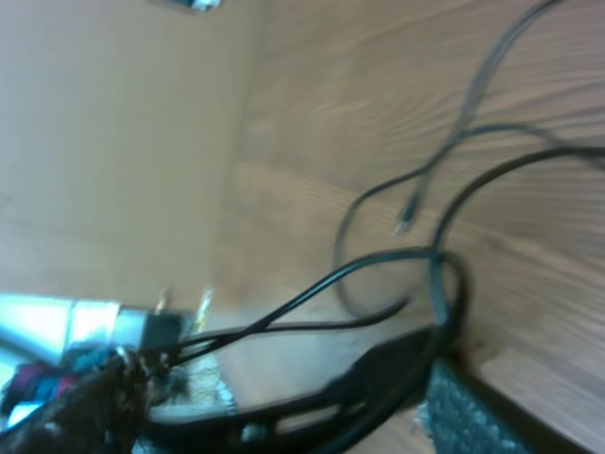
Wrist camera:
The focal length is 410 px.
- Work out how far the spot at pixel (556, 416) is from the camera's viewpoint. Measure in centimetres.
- Approx. 27.9cm.
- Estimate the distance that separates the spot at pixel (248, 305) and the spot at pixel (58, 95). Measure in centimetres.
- Approx. 51.3cm.
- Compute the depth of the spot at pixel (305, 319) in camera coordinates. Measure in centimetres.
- Approx. 56.7cm.
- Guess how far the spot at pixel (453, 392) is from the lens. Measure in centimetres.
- Approx. 8.1cm.
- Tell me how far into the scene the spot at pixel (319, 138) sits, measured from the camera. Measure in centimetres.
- Approx. 61.5cm.
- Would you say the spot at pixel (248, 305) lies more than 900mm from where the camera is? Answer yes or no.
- No.
